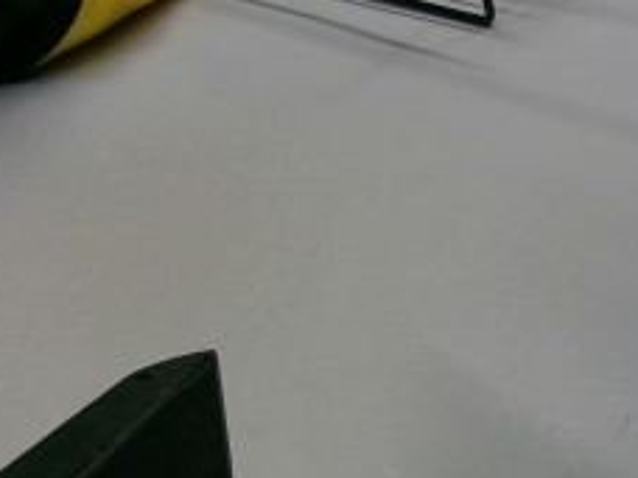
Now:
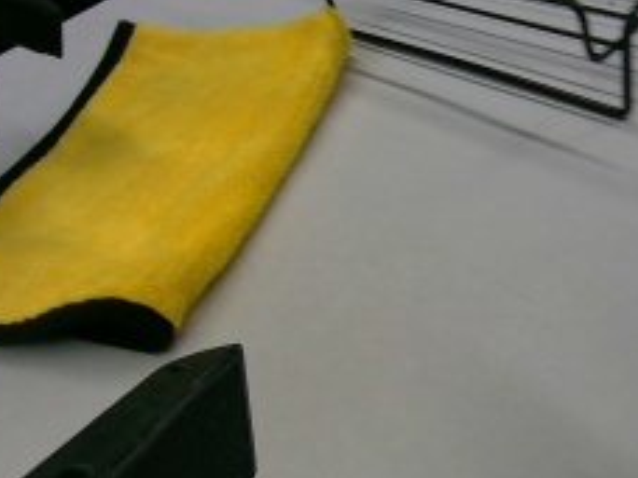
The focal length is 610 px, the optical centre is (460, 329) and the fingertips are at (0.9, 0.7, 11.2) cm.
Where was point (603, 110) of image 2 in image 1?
[463, 18]
